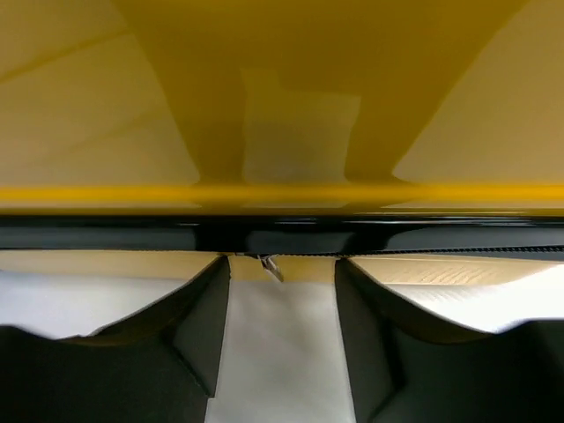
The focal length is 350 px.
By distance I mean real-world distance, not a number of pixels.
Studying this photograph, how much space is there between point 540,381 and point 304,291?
189 millimetres

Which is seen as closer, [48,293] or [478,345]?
[478,345]

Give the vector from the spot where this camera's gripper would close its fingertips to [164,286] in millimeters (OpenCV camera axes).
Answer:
(-80, 26, 81)

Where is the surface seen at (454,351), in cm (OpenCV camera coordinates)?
(2.1, 1.7, 4.4)

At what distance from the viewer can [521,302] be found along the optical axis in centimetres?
20.4

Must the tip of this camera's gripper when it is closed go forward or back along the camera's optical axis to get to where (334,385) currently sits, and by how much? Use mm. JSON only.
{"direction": "forward", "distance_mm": 50}

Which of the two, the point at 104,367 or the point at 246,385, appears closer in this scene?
the point at 104,367

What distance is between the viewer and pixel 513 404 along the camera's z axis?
0.038m

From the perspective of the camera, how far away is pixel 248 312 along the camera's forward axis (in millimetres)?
218

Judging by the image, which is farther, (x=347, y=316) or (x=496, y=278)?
(x=496, y=278)

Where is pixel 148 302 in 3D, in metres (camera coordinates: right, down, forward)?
(-0.092, 0.057, 0.227)

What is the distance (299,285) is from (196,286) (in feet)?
0.393

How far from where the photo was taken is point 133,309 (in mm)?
226

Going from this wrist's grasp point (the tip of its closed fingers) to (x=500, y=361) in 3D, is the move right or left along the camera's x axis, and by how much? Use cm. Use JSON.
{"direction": "right", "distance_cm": 2.8}

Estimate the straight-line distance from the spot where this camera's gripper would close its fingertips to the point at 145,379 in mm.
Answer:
91

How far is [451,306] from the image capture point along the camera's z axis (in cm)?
20.8

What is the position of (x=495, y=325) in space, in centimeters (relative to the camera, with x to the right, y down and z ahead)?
(12.0, 6.4, 19.9)

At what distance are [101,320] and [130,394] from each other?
0.198m

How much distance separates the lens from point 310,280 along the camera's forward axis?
0.219 m

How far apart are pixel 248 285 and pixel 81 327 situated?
11.4 centimetres

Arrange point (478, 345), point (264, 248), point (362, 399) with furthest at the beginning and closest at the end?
point (264, 248)
point (362, 399)
point (478, 345)

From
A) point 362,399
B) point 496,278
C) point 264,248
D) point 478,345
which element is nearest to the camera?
point 478,345

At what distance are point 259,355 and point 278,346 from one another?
0.50 inches

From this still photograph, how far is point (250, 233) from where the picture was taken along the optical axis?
127 mm

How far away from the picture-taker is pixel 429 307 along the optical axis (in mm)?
209

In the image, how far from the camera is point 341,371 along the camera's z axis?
0.659 feet

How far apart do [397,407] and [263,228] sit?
73 mm
